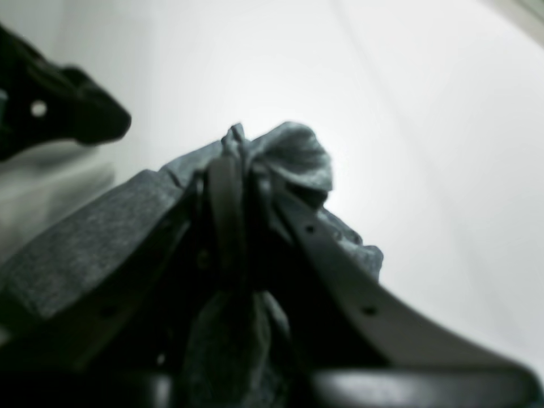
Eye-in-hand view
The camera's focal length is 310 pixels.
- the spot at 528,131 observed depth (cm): 33
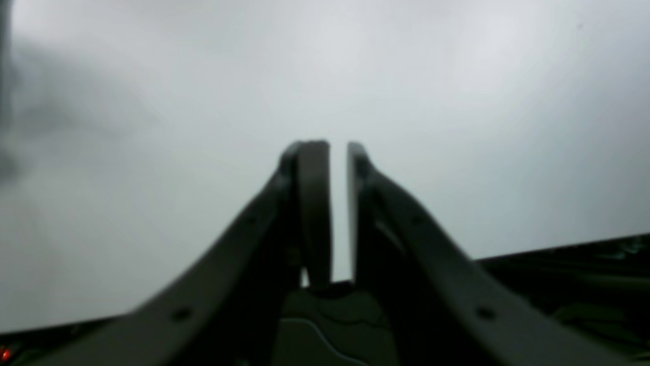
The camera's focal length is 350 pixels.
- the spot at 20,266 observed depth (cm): 17
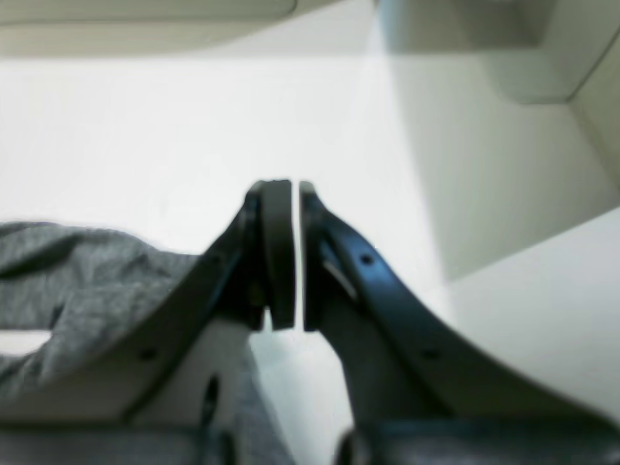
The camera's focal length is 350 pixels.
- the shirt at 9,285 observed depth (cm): 23
